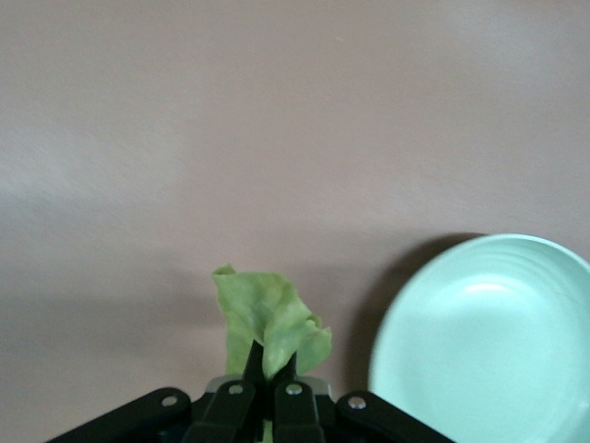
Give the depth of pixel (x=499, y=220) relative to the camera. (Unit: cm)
28.4
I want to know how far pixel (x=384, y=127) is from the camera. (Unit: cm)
27.2
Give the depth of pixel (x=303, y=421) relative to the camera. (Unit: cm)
9.5
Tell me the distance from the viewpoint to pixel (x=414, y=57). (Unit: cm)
27.4
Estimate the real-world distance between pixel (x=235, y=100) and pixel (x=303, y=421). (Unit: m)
0.214
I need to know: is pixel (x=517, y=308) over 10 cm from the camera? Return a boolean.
True
